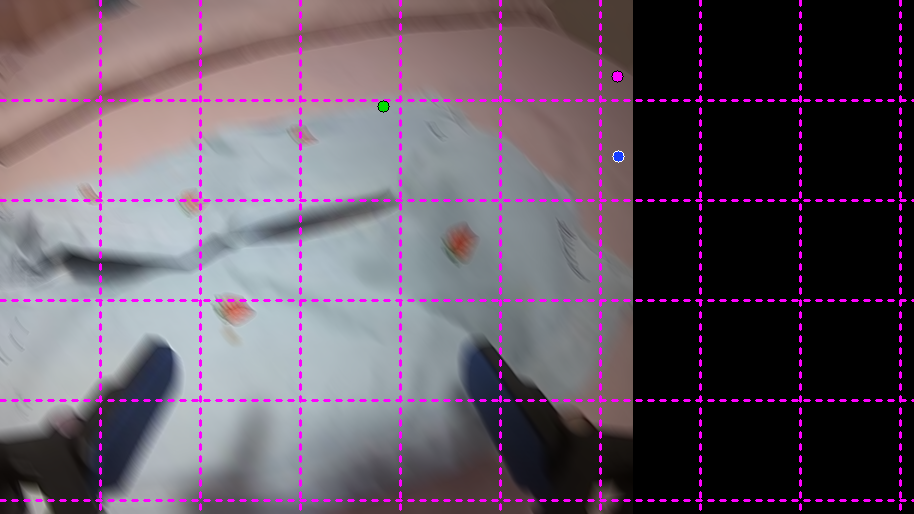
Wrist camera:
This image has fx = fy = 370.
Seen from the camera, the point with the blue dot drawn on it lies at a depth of 26 centimeters.
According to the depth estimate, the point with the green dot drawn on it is 35 centimeters from the camera.
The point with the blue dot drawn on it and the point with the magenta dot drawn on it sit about 26 centimeters from each other.
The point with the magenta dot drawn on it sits 37 centimeters from the camera.
